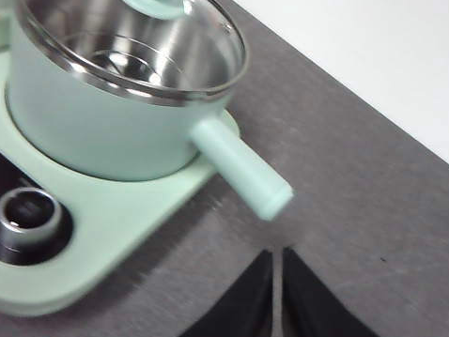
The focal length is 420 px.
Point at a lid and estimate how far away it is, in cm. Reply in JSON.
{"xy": [134, 31], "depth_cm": 33.6}
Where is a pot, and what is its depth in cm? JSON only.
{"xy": [129, 60], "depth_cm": 35.1}
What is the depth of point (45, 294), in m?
0.241
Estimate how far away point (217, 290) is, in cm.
35.6
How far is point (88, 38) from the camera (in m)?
0.336
